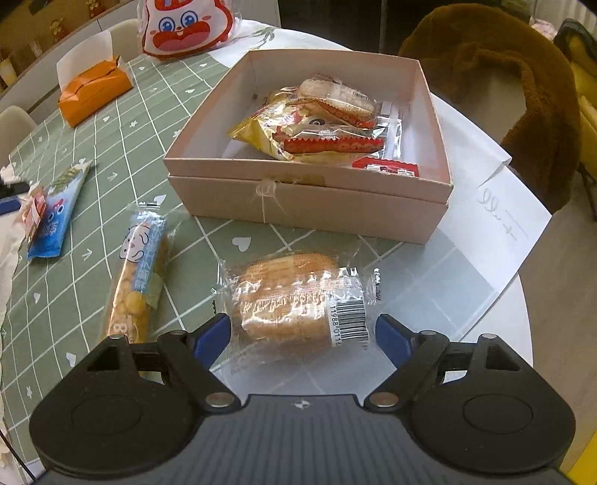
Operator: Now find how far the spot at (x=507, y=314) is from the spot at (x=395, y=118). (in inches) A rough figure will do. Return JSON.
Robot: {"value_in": 9}
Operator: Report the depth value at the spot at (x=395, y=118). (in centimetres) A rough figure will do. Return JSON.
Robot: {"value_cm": 28}
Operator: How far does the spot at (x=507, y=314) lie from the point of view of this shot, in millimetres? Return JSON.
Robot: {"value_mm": 173}
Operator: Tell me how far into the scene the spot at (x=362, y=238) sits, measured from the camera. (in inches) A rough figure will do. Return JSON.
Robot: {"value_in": 8}
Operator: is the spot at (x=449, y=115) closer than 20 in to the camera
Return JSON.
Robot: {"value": true}
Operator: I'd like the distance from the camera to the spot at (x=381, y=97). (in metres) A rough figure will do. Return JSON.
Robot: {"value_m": 0.28}
